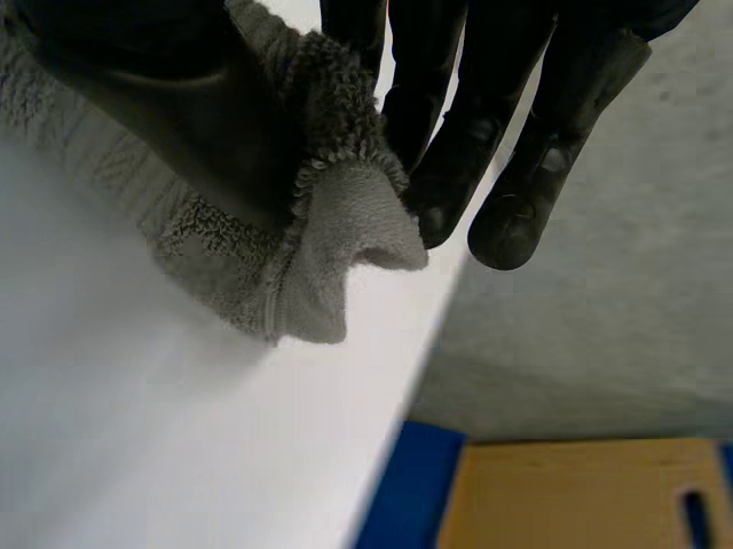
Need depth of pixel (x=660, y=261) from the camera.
About 63.3 centimetres.
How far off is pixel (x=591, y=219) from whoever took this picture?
About 63.8 centimetres.
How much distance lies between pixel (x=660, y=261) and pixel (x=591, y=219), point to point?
About 11.3 centimetres.
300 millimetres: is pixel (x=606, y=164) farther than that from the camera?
Yes.
